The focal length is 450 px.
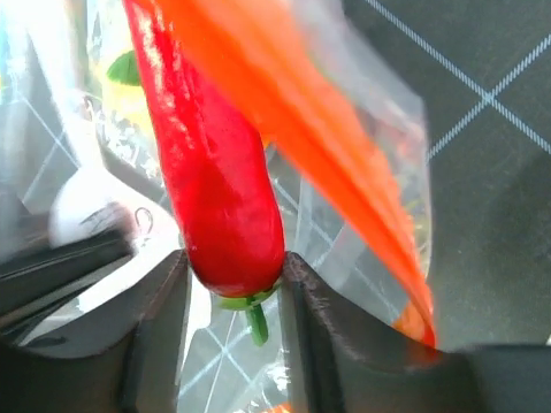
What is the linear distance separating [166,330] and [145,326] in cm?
1.6

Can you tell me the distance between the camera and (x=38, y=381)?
0.042 m

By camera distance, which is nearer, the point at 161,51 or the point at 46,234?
the point at 46,234

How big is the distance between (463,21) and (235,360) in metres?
0.237

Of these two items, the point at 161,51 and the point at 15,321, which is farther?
the point at 161,51

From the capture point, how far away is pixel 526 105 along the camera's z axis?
21.3 centimetres

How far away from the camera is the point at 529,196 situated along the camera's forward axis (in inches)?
8.56

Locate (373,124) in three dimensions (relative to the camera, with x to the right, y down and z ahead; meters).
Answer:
(0.050, -0.042, 0.236)

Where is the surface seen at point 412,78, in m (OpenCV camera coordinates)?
(0.069, -0.064, 0.232)

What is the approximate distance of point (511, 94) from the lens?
21.5 centimetres

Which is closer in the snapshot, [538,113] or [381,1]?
[538,113]

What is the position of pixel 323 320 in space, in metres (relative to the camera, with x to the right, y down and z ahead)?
(0.009, 0.022, 0.087)

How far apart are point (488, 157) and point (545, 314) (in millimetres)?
79

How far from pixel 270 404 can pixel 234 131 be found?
0.224m

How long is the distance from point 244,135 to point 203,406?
25.4cm

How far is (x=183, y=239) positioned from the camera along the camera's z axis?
12.7 centimetres

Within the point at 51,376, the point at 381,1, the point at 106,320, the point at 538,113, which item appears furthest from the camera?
the point at 381,1

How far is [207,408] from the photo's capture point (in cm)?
31.3

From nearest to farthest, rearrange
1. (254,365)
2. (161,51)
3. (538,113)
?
(161,51) < (538,113) < (254,365)

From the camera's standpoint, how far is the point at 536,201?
8.53 inches

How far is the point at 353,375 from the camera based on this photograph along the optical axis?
0.201 feet

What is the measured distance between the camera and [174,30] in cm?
11.2
